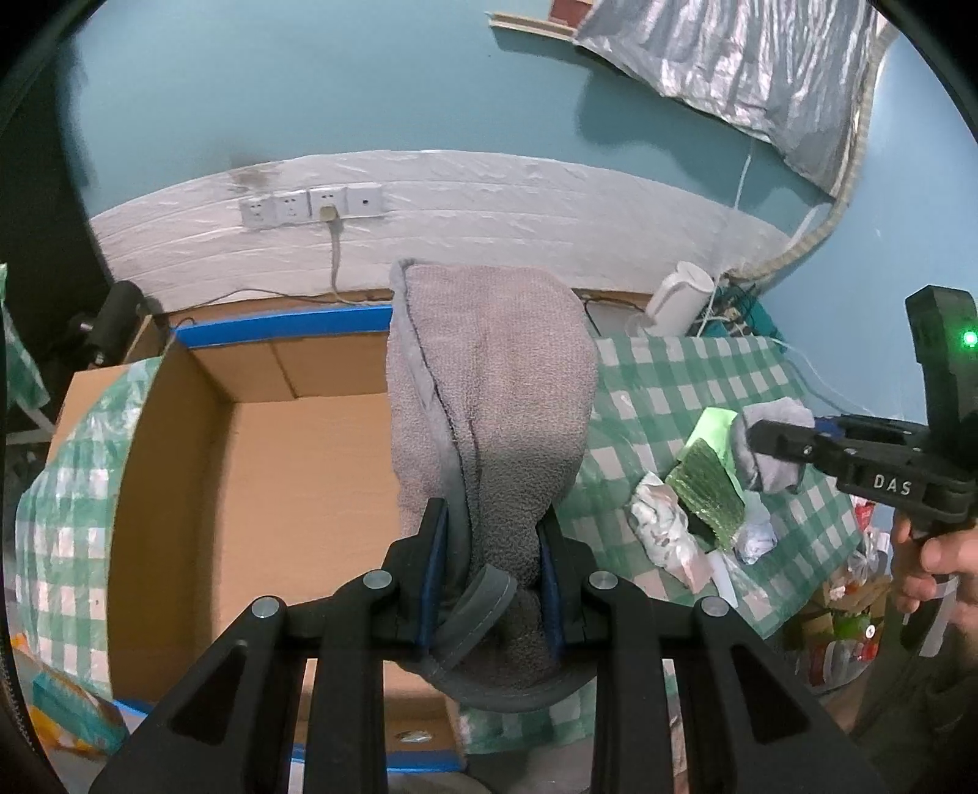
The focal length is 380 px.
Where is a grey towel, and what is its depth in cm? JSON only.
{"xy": [490, 351], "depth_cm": 14.0}
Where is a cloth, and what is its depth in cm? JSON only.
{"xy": [758, 473], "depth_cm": 17.0}
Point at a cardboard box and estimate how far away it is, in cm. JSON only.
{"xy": [260, 484], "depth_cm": 29.2}
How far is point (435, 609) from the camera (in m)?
0.08
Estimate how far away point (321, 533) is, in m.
0.28
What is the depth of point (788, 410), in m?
0.16
